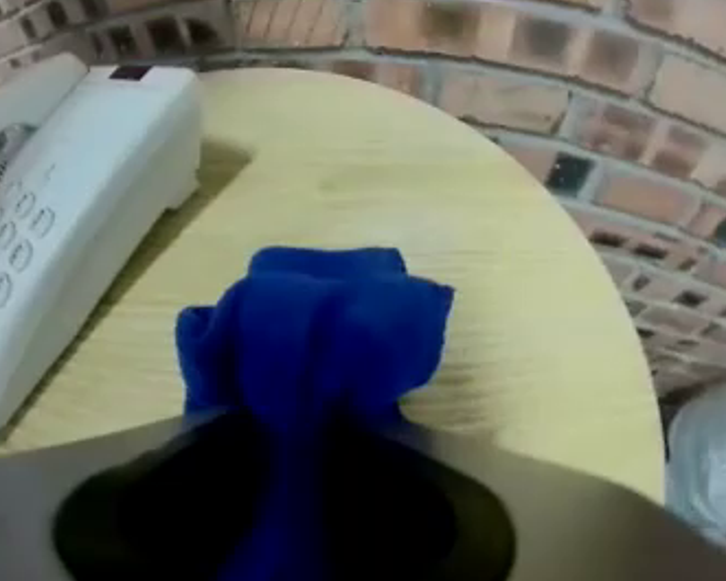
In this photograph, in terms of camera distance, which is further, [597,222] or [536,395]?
[597,222]

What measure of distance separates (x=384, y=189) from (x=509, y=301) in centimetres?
8.6

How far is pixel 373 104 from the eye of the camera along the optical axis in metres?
0.217

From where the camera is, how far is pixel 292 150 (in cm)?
19.5

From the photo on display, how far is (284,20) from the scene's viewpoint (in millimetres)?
233

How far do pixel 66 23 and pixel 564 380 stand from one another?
24.17 inches

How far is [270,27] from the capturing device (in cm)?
24.0

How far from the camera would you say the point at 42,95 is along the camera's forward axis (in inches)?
4.71

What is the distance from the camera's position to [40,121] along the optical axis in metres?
0.124

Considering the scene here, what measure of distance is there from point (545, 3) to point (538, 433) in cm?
27.4

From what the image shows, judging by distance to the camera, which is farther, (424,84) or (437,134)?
(424,84)

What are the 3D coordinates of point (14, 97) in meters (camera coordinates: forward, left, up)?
(0.107, 0.204, 0.111)

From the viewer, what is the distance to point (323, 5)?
0.712 ft

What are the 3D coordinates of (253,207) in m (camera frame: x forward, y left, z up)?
(0.173, 0.061, 0.046)

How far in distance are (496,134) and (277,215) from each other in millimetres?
238

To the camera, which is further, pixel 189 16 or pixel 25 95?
pixel 189 16

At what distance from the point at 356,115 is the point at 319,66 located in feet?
0.374

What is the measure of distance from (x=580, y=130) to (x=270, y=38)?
29.9 centimetres

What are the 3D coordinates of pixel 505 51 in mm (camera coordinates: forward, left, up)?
(223, -123, 184)

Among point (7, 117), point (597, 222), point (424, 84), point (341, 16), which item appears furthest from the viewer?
point (597, 222)

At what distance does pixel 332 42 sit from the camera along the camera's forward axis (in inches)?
9.70

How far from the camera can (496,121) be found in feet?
0.916

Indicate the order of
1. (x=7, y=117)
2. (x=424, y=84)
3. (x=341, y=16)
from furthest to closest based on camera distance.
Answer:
(x=424, y=84), (x=341, y=16), (x=7, y=117)
